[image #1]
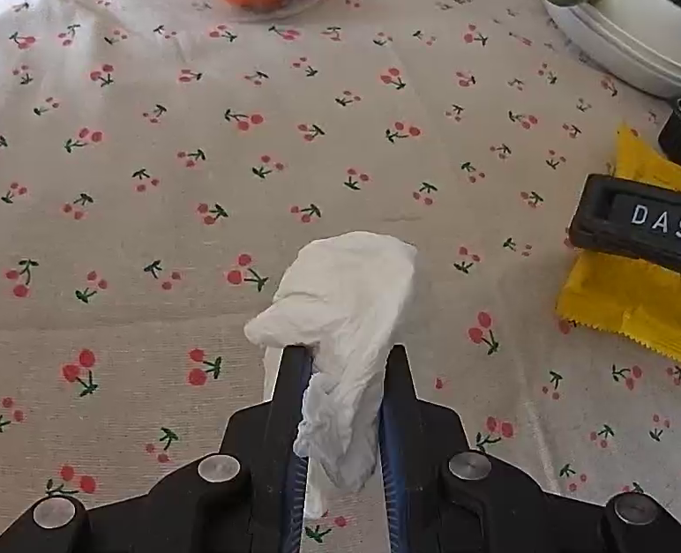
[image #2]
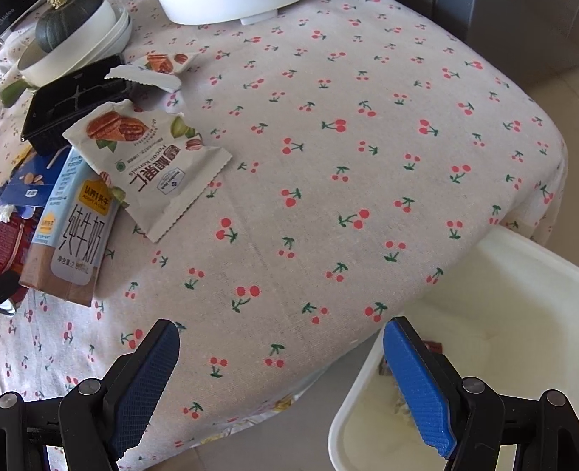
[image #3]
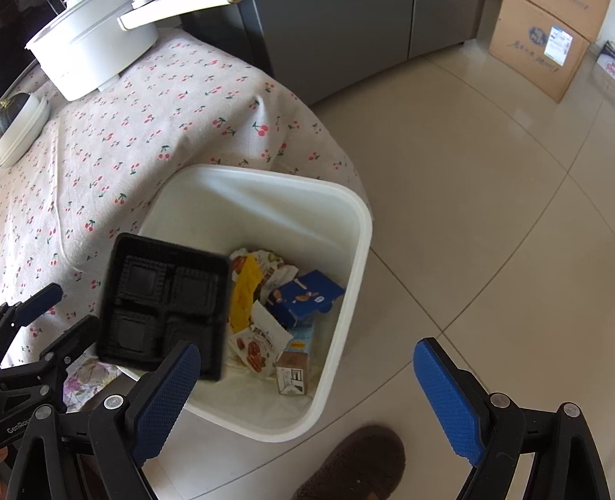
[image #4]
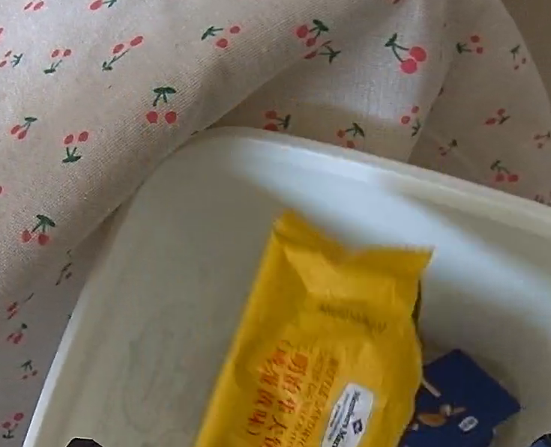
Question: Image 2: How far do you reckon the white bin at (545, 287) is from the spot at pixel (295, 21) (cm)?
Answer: My estimate is 36.8 cm.

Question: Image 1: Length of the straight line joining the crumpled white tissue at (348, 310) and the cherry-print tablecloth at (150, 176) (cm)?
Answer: Somewhere around 13.5 cm.

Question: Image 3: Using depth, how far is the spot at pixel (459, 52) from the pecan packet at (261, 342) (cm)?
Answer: Best guess: 113.0 cm.

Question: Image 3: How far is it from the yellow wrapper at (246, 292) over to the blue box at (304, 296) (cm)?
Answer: About 8.2 cm.

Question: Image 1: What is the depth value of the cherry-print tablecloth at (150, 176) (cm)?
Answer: 21.8 cm.

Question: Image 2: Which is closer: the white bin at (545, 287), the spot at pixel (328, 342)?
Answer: The spot at pixel (328, 342), by the look of it.

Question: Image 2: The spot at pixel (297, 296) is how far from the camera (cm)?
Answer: Maybe 16.6 cm.

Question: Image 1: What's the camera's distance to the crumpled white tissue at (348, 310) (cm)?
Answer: Looks like 12.4 cm.

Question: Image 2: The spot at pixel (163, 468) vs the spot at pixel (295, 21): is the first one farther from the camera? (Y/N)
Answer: Y.

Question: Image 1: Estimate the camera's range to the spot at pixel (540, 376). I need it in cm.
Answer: Its depth is about 21.0 cm.

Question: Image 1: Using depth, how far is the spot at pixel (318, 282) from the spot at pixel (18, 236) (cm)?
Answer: 14.2 cm or so.

